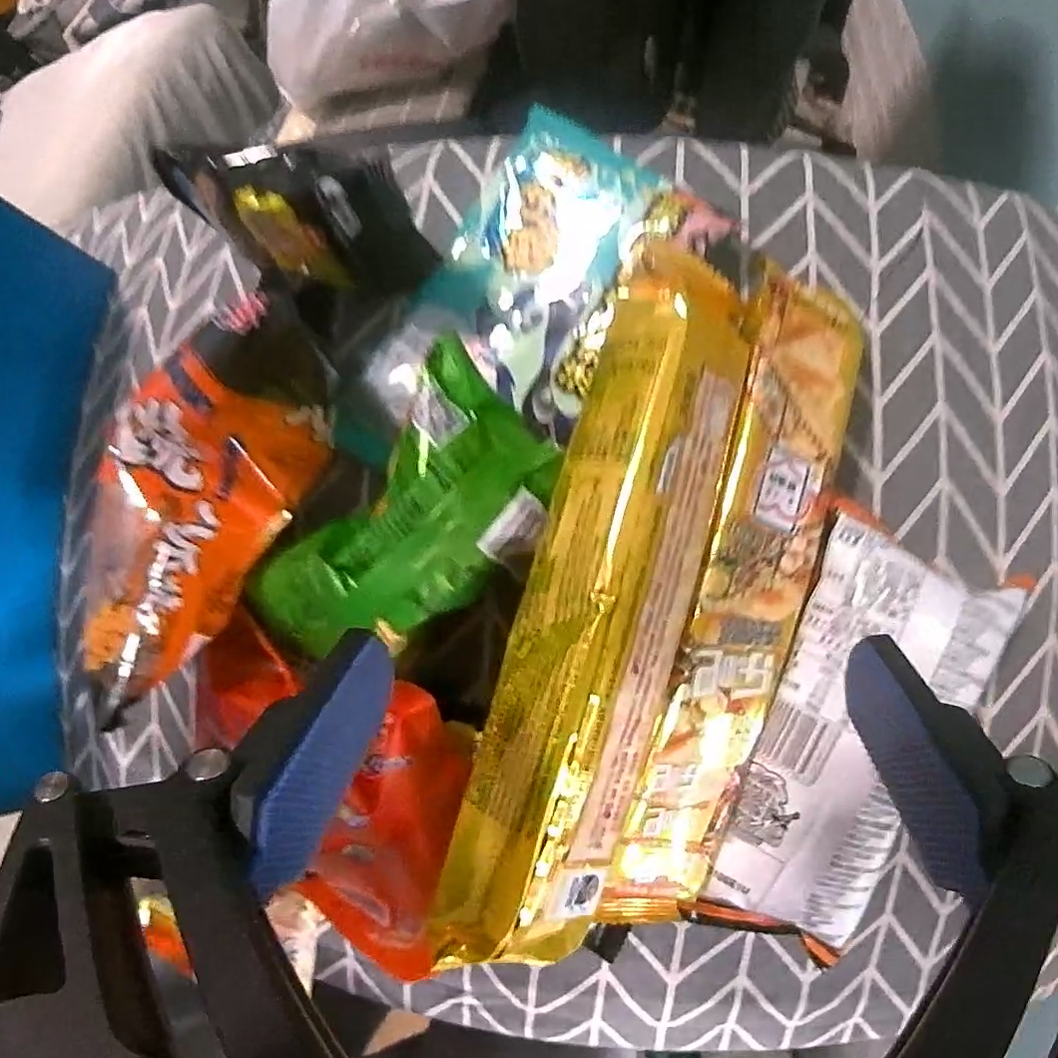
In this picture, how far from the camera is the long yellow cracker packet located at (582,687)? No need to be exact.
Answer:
Roughly 13 centimetres.
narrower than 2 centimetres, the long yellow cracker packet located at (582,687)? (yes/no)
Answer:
No.
